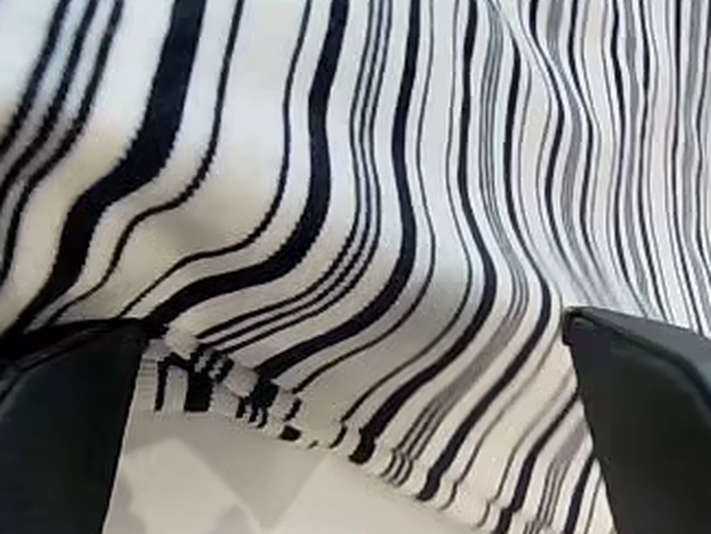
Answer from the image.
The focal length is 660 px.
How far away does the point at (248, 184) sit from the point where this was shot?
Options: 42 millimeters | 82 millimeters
82 millimeters
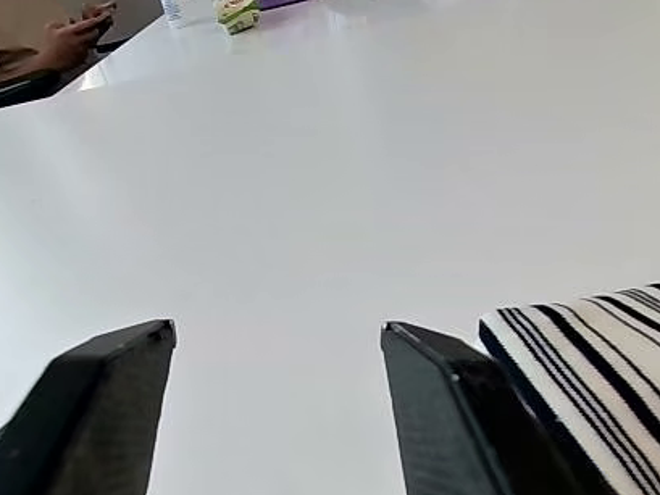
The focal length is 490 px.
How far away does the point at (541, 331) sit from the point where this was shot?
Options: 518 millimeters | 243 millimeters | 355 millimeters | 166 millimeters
166 millimeters
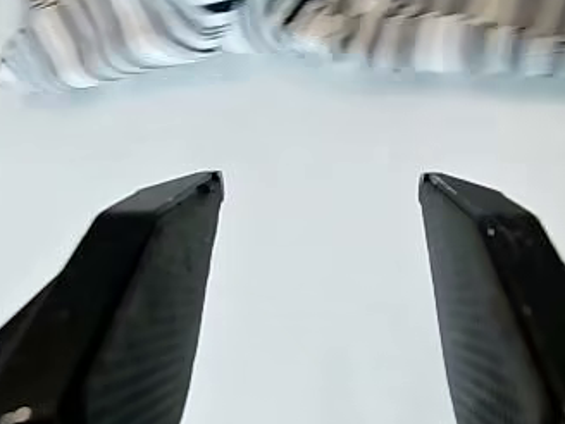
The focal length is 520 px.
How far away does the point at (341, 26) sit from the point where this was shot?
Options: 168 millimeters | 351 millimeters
168 millimeters
